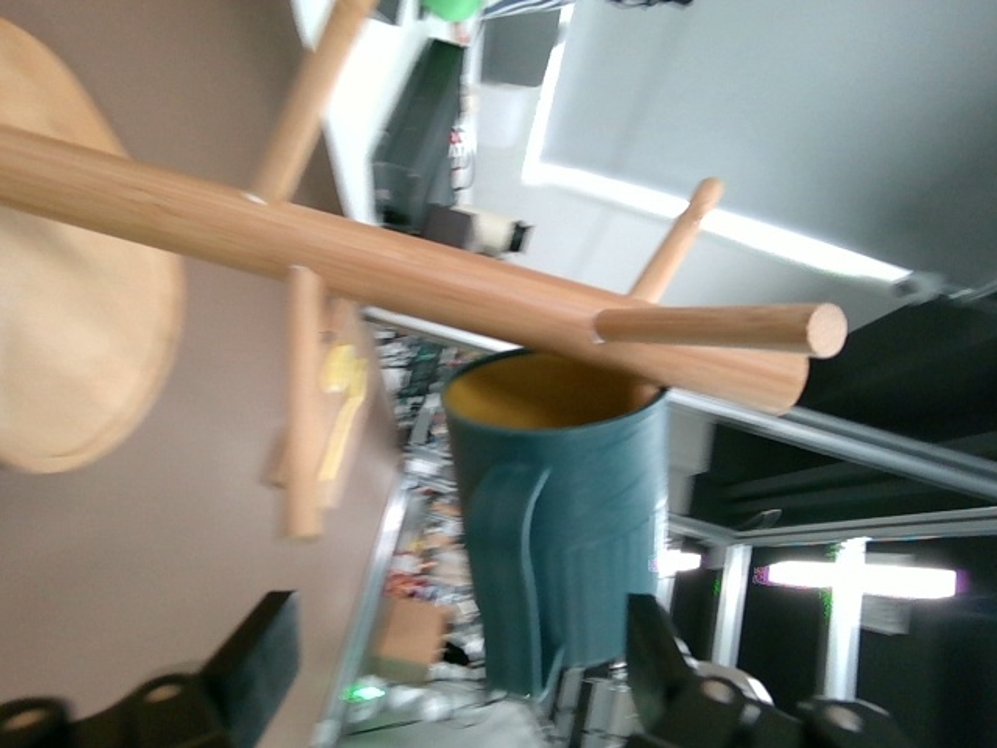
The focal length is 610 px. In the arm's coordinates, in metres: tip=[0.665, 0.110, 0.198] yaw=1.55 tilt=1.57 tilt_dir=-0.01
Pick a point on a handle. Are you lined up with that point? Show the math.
Handle: at (503, 502)
Spot straight below the gripper: left of the image
Gap right in the image ≈ 0.029 m
Gap up in the image ≈ -0.008 m
Image right, in the arm's axes = (cos(yaw), sin(yaw)) = (cos(1.55), sin(1.55)) = (0.021, 1.000)
Image up, in the arm's axes = (-sin(yaw), cos(yaw)) = (-1.000, 0.021)
Move = gap right × image right + gap up × image up = 0.029 × (0.021, 1.000) + (-0.008) × (-1.000, 0.021) = (0.009, 0.029) m
Goal = tip + move = (0.665, 0.110) + (0.009, 0.029) = (0.674, 0.139) m
Length of the move = √(0.009² + 0.029²) = 0.030 m
Lined up (within 0.02 m)? 0.030 ≥ 0.02, so no
